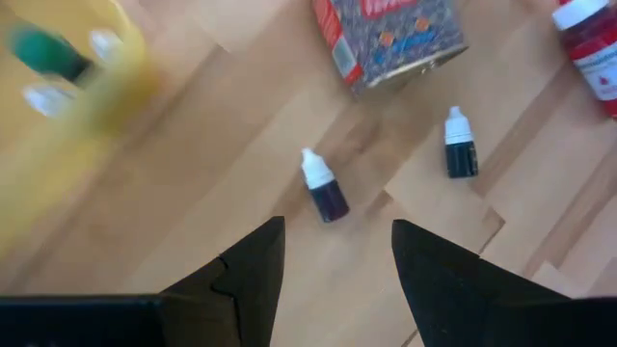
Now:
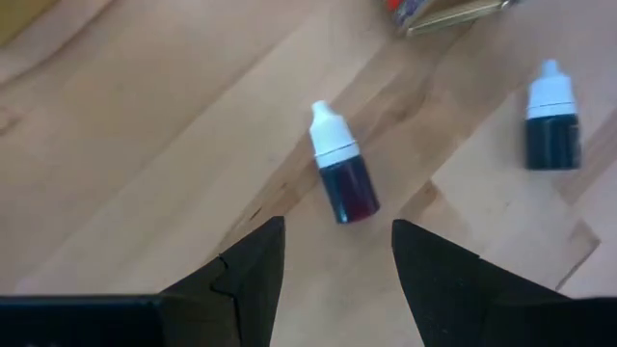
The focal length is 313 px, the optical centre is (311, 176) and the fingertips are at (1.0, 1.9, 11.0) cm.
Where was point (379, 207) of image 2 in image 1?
[349, 211]
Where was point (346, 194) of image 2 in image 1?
[326, 204]
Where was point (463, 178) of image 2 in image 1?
[406, 187]
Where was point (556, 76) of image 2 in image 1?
[459, 117]
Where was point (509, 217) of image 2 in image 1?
[440, 210]
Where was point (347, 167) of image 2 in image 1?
[326, 187]
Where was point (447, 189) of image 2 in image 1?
[396, 194]
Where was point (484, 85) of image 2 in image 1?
[415, 125]
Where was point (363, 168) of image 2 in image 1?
[337, 187]
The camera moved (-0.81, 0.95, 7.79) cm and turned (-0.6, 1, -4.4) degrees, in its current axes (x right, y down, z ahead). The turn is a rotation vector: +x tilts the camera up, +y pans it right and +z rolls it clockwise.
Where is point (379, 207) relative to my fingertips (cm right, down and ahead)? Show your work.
Same point in image 1: (349, 211)
Lens distortion: small
With the camera's turn undone = (349, 211) rotated by (0.6, -1, 4.4) degrees = (341, 210)
Parallax in x = 341 - 379 = -38 px
Pixels from centre = 341 - 311 = 30 px
Depth = (focal length * move right - pixels from centre * move ahead) / parallax = (313 * (-0.81) - 30 * 7.79) / (-38) = (-253.53 - 233.7) / (-38) = -487.23 / (-38) = 12.8 cm
Right of the camera = (x - centre x) * depth / focal length = (379 - 311) * 12.8 / 313 = 2.8 cm
Down from the camera = (y - centre y) * depth / focal length = (207 - 176) * 12.8 / 313 = 1.3 cm
Offset = (right, down, depth) - fingertips = (2.8, 1.3, 12.8) - (1.0, 1.9, 11.0) = (1.8, -0.6, 1.8) cm
Between the fingers? no
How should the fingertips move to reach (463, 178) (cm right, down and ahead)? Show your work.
Same point in image 1: (406, 187)
Lens distortion: small
With the camera's turn undone = (406, 187) rotated by (0.6, -1, 4.4) degrees = (399, 191)
Parallax in x = 399 - 463 = -64 px
Pixels from centre = 399 - 311 = 88 px
Depth = (focal length * move right - pixels from centre * move ahead) / parallax = (313 * (-0.81) - 88 * 7.79) / (-64) = (-253.53 - 685.52) / (-64) = -939.05 / (-64) = 14.7 cm
Right of the camera = (x - centre x) * depth / focal length = (463 - 311) * 14.7 / 313 = 7.1 cm
Down from the camera = (y - centre y) * depth / focal length = (178 - 176) * 14.7 / 313 = 0.1 cm
Offset = (right, down, depth) - fingertips = (7.1, 0.1, 14.7) - (1.0, 1.9, 11.0) = (6.1, -1.8, 3.7) cm
Between the fingers? no
